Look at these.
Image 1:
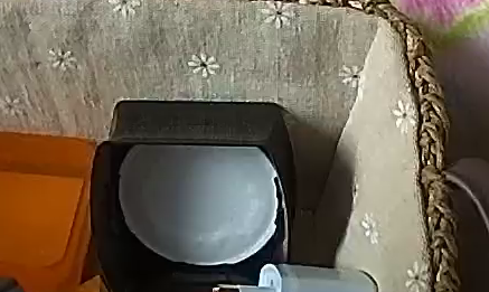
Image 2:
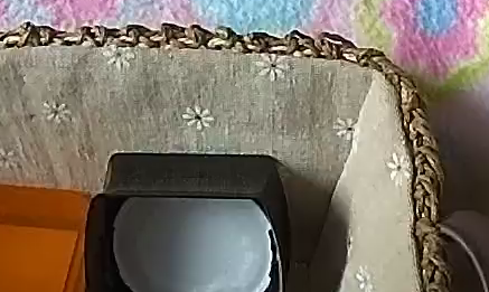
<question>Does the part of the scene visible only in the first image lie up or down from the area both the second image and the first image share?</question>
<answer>Down</answer>
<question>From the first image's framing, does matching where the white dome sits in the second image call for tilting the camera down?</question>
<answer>No</answer>
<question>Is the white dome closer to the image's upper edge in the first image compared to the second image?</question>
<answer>Yes</answer>
